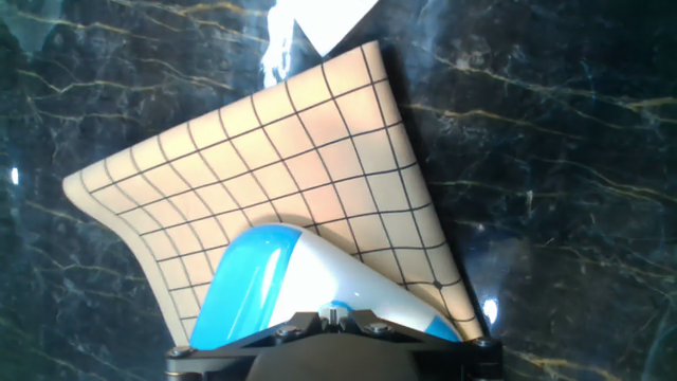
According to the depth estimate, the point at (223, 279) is 30 cm from the camera.
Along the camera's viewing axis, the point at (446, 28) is 25 cm out.
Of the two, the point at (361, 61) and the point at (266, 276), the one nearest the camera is the point at (361, 61).
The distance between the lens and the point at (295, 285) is 28 cm.
